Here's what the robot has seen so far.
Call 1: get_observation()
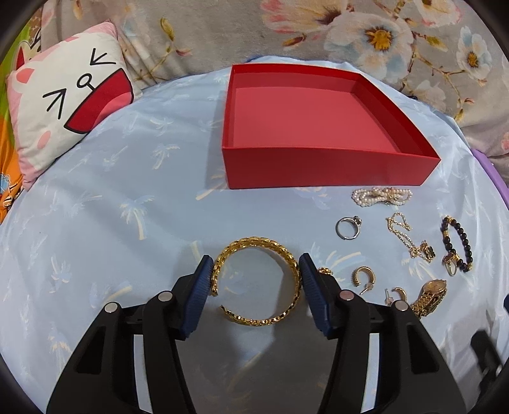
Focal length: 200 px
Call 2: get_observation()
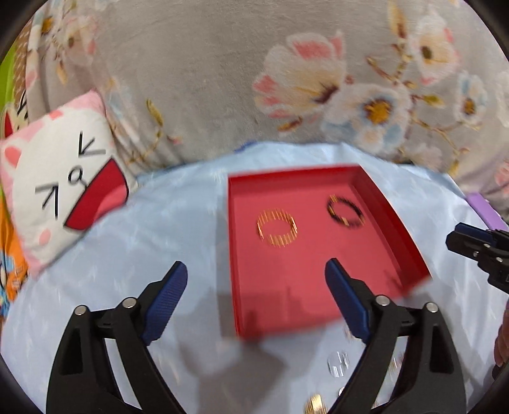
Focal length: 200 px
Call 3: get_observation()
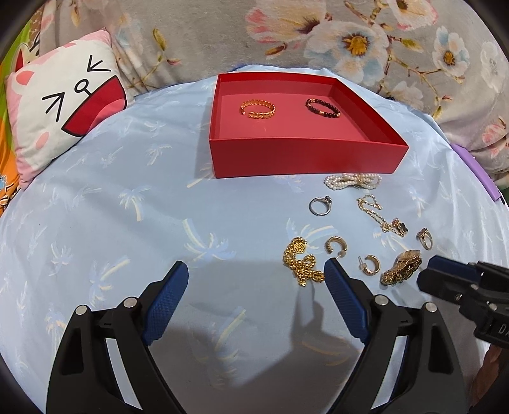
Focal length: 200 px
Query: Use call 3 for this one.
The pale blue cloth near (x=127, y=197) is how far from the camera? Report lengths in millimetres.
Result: Depth: 178 millimeters.
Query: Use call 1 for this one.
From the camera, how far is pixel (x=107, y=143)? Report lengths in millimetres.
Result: The camera is 251 millimeters from pixel (x=107, y=143).
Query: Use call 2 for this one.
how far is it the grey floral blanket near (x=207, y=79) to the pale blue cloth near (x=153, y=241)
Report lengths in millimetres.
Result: ~307 millimeters
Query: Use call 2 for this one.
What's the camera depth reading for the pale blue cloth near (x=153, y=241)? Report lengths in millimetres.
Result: 287 millimeters from the camera.
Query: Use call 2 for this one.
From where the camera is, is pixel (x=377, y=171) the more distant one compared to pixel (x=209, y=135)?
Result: No.
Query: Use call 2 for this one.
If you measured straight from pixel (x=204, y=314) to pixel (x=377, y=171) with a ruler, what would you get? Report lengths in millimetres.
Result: It comes to 404 millimeters.
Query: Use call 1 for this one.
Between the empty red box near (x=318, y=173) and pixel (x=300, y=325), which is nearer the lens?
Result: Pixel (x=300, y=325), I think.
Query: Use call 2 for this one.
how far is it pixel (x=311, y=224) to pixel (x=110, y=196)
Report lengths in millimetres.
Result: About 406 millimeters apart.
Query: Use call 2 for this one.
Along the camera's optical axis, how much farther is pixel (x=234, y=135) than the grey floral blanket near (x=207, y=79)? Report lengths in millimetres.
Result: Around 102 millimeters, I think.
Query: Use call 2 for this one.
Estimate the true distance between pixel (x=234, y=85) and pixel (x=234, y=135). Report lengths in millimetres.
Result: 117 millimeters or so.
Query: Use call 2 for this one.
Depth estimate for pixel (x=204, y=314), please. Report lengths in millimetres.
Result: Roughly 204 millimeters.
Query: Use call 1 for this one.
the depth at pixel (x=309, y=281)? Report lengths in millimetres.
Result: 95 millimeters or so.
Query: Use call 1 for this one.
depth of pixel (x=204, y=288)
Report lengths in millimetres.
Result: Somewhere near 95 millimeters.
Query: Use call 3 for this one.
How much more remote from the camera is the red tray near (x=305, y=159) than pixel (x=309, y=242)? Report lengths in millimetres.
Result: That's about 40 millimeters.
